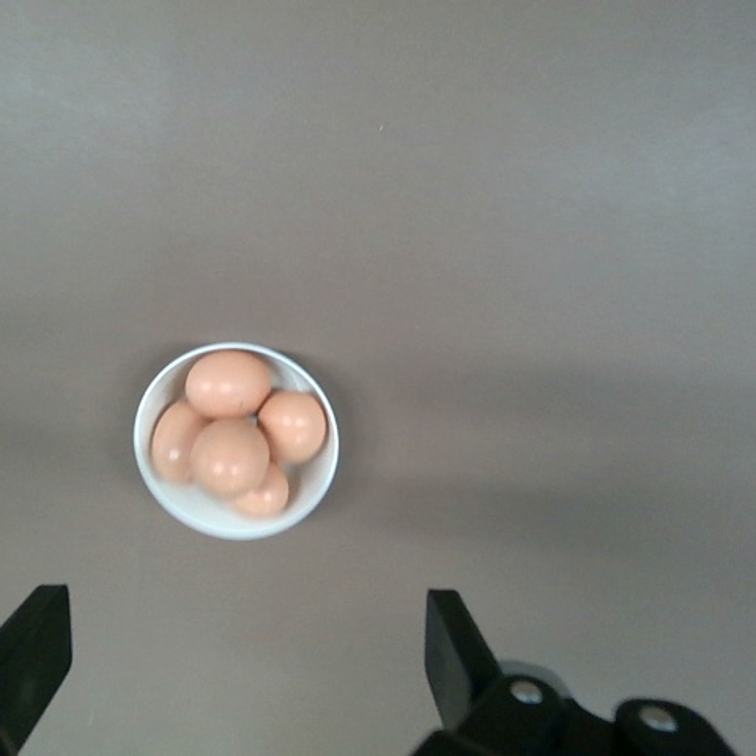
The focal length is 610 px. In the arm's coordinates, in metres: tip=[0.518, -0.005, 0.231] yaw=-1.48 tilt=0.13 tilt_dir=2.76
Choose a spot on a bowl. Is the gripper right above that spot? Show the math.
Bowl: pixel (237, 441)
Where the gripper would land: (291, 407)
Gap right in the image ≈ -0.028 m
Gap up in the image ≈ -0.013 m
Image right, in the arm's axes = (cos(yaw), sin(yaw)) = (cos(-1.48), sin(-1.48)) = (0.091, -0.996)
Image up, in the arm's axes = (-sin(yaw), cos(yaw)) = (0.996, 0.091)
Move = gap right × image right + gap up × image up = -0.028 × (0.091, -0.996) + (-0.013) × (0.996, 0.091) = (-0.015, 0.027) m
Target = tip + move = (0.518, -0.005) + (-0.015, 0.027) = (0.503, 0.022) m
Distance to move = √((-0.015)² + 0.027²) = 0.031 m
Lined up (within 0.02 m)? 0.031 ≥ 0.02, so no
